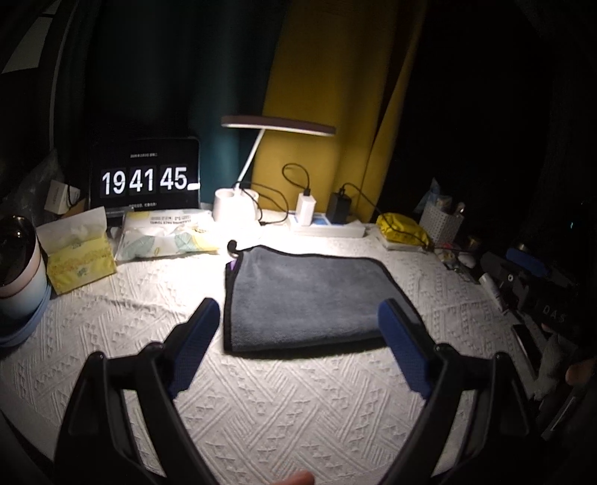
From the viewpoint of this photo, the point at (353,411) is 7.7 inches away.
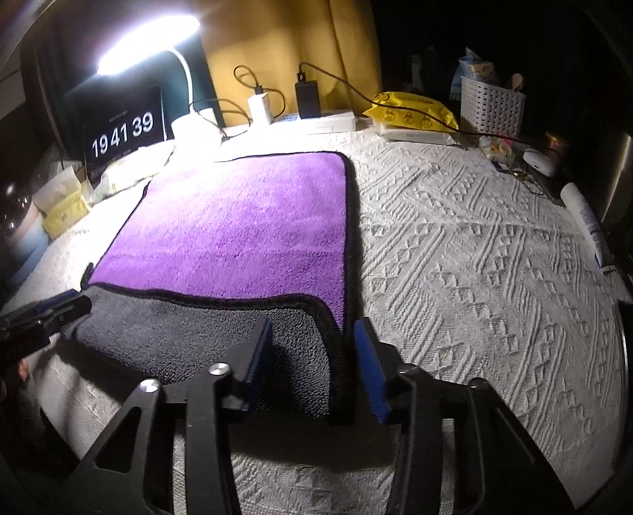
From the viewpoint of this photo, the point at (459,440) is 2.0 inches away.
